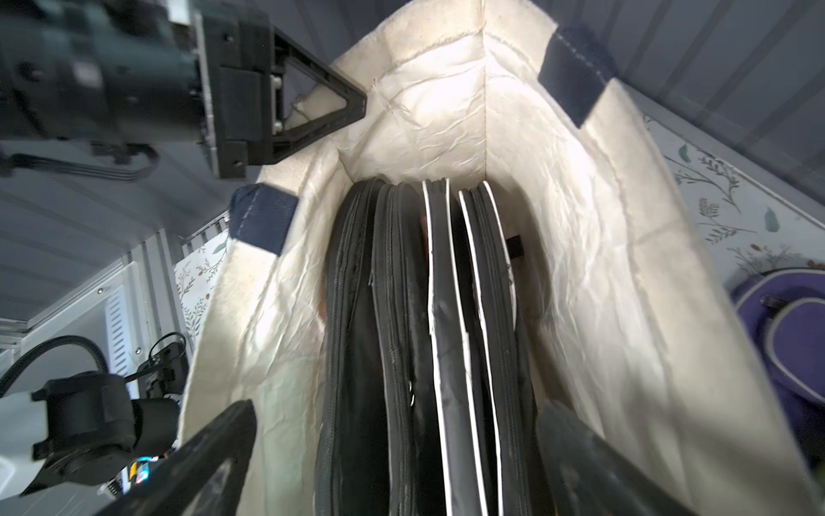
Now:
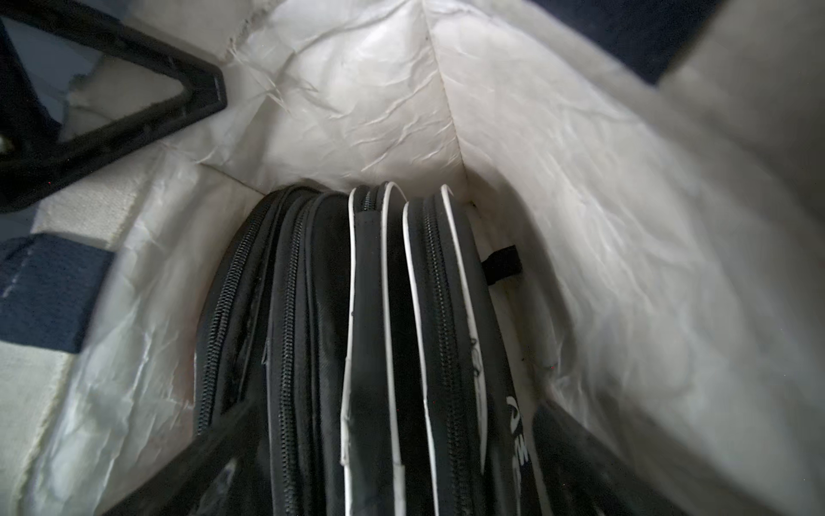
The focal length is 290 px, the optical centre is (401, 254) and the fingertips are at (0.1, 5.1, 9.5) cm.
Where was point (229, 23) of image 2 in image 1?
[376, 70]
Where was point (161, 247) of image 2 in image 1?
[317, 200]
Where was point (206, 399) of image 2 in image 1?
[335, 305]
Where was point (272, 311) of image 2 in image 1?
[374, 253]
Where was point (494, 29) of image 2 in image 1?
[525, 88]
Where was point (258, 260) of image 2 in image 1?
[360, 222]
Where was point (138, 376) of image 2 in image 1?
[300, 281]
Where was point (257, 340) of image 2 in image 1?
[364, 271]
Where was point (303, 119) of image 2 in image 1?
[395, 129]
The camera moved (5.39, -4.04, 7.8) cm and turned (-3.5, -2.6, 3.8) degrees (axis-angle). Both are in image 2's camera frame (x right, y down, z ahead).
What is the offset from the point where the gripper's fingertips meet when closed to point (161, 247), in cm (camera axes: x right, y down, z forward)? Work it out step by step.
In image 1: (317, 200)
Lens distortion: small
Corrected for the turn = (317, 200) rotated by (3.5, 2.6, -3.8) degrees = (326, 188)
Shift in x = 326 - 161 = 165 px
Pixels from centre = 326 - 401 = -75 px
Depth = (focal length × move right - pixels from centre × move ahead) / shift = (290 × 5.39 - (-75) × 7.8) / 165 = (1563.1 - (-585)) / 165 = 2148.1 / 165 = 13.0 cm
Right of the camera = (x - centre x) × depth / focal length = (161 - 401) × 13.0 / 290 = -10.8 cm
Down from the camera = (y - centre y) × depth / focal length = (247 - 254) × 13.0 / 290 = -0.3 cm
From the fingertips = (right, down, depth) - fingertips = (-10.8, -0.3, 13.0) - (0.1, 5.1, 9.5) = (-10.9, -5.4, 3.5) cm
Would the fingertips close on that exact spot? no
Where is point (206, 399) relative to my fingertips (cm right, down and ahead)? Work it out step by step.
In image 1: (335, 305)
Lens distortion: small
Corrected for the turn = (335, 305) rotated by (3.5, 2.6, -3.8) degrees = (352, 290)
Shift in x = 352 - 206 = 146 px
Pixels from centre = 352 - 401 = -49 px
Depth = (focal length × move right - pixels from centre × move ahead) / shift = (290 × 5.39 - (-49) × 7.8) / 146 = (1563.1 - (-382.2)) / 146 = 1945.3 / 146 = 13.3 cm
Right of the camera ≈ -8.9 cm
Down from the camera ≈ 6.2 cm
From the fingertips = (right, down, depth) - fingertips = (-8.9, 6.2, 13.3) - (0.1, 5.1, 9.5) = (-9.0, 1.1, 3.8) cm
Would the fingertips close on that exact spot? no
